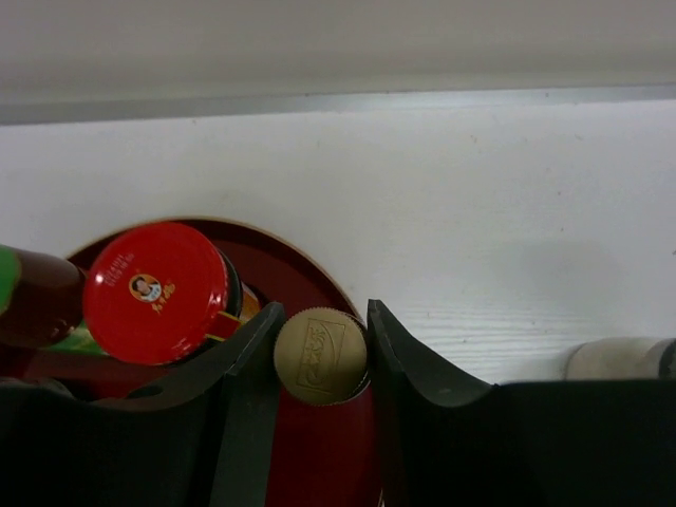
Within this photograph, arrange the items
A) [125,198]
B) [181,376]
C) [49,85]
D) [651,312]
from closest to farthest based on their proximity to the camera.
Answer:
[181,376], [651,312], [125,198], [49,85]

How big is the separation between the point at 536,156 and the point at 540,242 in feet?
0.255

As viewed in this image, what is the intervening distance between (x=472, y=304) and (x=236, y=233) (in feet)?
0.621

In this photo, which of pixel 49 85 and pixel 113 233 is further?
pixel 49 85

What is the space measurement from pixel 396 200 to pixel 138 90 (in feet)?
0.881

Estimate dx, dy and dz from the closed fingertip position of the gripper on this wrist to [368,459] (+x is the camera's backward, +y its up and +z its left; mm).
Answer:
(-128, -117, -24)

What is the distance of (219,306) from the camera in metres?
0.185

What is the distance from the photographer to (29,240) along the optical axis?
349 millimetres

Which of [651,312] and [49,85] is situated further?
[49,85]

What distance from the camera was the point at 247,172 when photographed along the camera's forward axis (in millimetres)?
359

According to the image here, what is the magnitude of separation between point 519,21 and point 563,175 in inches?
4.98

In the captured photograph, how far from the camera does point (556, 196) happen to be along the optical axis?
1.115ft

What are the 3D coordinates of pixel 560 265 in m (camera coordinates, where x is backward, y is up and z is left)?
(-0.322, -0.007, -0.172)

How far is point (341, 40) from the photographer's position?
33.6 cm

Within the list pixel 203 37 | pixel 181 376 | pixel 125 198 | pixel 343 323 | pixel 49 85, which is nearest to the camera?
pixel 181 376

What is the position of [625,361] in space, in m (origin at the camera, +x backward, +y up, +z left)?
(-0.239, -0.061, -0.166)

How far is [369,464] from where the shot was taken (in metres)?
0.276

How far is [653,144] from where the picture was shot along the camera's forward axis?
1.152ft

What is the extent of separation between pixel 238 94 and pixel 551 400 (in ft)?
1.349

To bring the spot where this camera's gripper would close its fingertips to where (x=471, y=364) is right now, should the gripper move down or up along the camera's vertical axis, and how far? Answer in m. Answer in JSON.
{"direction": "down", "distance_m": 0.059}

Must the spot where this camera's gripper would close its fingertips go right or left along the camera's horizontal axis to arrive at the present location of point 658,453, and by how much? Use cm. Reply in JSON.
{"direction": "right", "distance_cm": 2.9}

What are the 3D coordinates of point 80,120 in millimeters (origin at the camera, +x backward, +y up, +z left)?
(-390, 129, 246)

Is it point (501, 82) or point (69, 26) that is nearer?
point (69, 26)

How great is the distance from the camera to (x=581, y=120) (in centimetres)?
36.1

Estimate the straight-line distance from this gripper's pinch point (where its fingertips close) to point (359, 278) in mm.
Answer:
177

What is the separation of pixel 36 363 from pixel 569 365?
396mm

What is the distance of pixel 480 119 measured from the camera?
365mm
